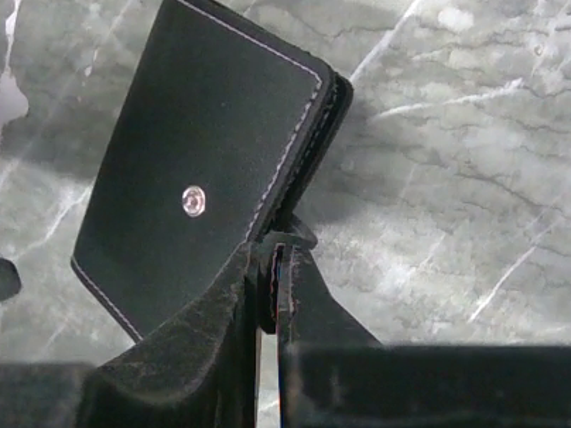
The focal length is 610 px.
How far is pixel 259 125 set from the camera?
16.2 cm

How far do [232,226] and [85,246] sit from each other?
0.068 meters

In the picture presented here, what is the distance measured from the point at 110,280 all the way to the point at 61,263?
0.052 metres

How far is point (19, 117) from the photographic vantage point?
0.235 metres

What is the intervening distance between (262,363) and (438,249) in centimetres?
12.6

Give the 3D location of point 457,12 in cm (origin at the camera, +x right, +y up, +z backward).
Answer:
(5.1, 6.0, -17.6)

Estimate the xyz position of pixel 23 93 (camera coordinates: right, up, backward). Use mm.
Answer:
(-99, 46, -232)

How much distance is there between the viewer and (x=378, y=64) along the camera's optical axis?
0.614ft

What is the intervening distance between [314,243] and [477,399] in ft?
0.567

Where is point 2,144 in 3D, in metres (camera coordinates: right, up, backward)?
(-0.111, 0.027, -0.240)

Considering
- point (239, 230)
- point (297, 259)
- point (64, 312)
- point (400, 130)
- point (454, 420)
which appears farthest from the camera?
point (64, 312)

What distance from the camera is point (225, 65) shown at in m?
0.168

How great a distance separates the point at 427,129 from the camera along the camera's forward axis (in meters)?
0.187

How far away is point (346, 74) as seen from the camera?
0.627 feet

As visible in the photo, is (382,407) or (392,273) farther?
(392,273)

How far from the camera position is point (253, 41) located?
16.3cm

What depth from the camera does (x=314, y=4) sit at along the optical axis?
0.621ft

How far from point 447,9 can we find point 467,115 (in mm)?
32

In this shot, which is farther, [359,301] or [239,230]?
[359,301]

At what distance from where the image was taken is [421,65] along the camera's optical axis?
0.601 ft

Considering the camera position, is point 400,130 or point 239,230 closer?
point 239,230

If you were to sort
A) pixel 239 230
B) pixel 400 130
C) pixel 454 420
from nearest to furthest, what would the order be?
pixel 454 420, pixel 239 230, pixel 400 130

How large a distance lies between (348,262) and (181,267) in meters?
0.057
